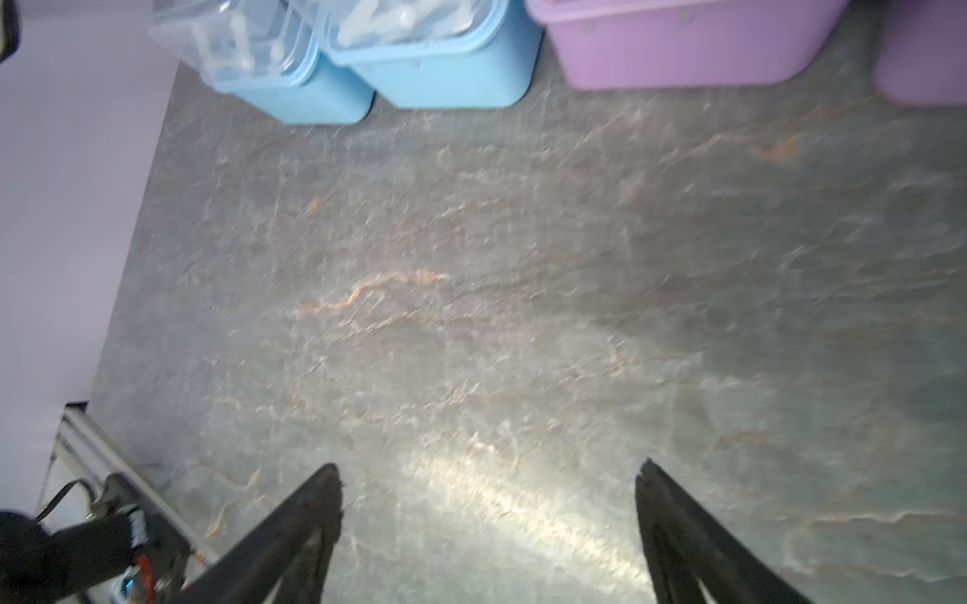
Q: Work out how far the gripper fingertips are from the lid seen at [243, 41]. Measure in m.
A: About 0.350 meters from the lid seen at [243, 41].
